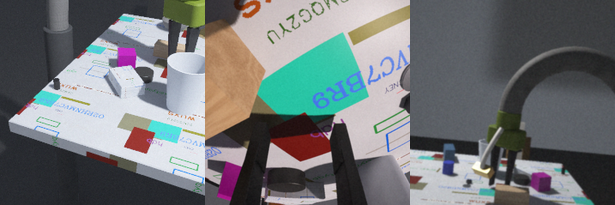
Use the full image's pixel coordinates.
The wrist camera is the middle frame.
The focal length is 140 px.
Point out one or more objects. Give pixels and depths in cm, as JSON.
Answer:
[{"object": "cylinder", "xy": [286, 180], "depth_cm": 13.6}, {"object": "box", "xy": [300, 197], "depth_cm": 16.5}, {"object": "cup", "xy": [386, 184], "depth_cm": 12.3}, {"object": "cap", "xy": [263, 203], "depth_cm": 26.6}]

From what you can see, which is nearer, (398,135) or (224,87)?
(224,87)

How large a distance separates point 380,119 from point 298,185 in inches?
4.58

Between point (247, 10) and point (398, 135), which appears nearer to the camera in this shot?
point (247, 10)

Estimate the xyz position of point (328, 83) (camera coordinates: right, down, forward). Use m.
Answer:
(0.012, -0.011, 0.080)

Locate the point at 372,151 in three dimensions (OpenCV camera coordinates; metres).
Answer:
(0.077, 0.058, 0.143)

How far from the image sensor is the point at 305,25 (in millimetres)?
58

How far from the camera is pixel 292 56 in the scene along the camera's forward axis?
6.8 cm

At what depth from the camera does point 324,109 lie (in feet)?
0.305

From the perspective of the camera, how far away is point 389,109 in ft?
0.325

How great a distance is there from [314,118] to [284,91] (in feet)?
0.101

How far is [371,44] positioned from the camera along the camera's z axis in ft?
0.213

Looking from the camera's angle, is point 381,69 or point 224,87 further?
point 381,69

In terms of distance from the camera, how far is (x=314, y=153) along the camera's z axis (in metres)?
0.130

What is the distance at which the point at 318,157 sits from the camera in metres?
0.136

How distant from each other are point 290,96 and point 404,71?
3.13 inches

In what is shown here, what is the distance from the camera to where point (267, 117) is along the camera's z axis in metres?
0.094

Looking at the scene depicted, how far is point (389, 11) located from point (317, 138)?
104 millimetres
